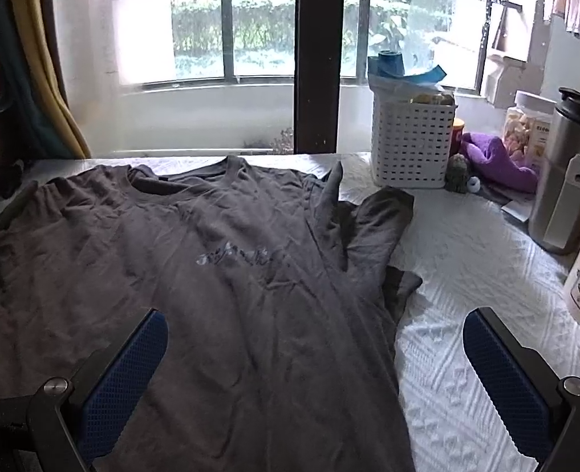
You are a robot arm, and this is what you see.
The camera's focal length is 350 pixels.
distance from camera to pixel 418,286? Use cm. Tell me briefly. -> The camera is separated from pixel 418,286 by 28.3 centimetres.
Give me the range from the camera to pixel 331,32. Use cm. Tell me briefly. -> Pixel 331,32 appears at a camera distance of 44.6 centimetres.
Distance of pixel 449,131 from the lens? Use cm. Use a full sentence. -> In this image, the depth of pixel 449,131 is roughly 38.0 centimetres.
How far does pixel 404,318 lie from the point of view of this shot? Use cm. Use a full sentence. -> The distance from the camera to pixel 404,318 comes out to 26.8 centimetres.
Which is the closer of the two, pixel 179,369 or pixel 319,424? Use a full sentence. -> Of pixel 179,369 and pixel 319,424, the camera is closer to pixel 319,424.
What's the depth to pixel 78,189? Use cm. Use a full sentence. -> Relative to the camera, pixel 78,189 sits at a depth of 41.0 centimetres.
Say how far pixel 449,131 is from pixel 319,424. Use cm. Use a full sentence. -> The real-world distance between pixel 449,131 and pixel 319,424 is approximately 35.2 centimetres.
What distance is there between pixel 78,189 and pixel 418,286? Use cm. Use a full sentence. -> Measured point to point, pixel 78,189 and pixel 418,286 are 43.0 centimetres apart.
